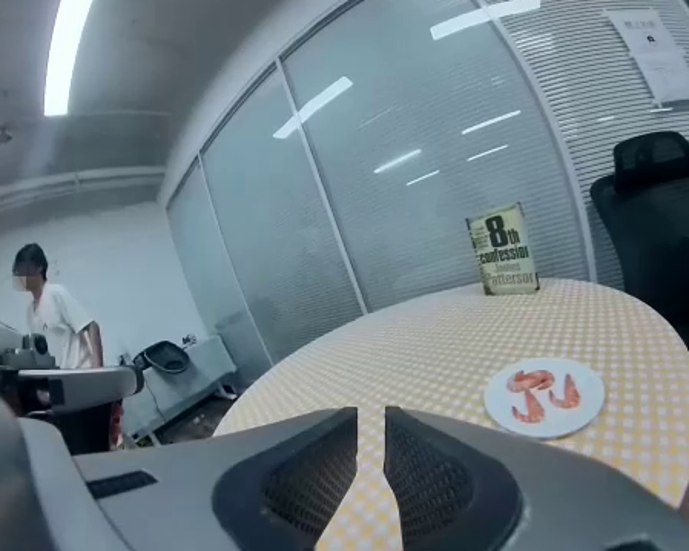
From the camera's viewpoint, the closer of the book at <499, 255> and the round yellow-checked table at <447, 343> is the round yellow-checked table.
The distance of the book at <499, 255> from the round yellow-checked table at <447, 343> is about 31.5 cm.
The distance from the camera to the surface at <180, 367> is 175.4 cm.
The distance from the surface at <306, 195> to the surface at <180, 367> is 181.9 cm.
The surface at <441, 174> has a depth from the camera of 88.6 cm.
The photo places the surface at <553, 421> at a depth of 16.1 cm.
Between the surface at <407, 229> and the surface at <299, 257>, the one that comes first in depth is the surface at <407, 229>.
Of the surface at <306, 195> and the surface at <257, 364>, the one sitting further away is the surface at <257, 364>.
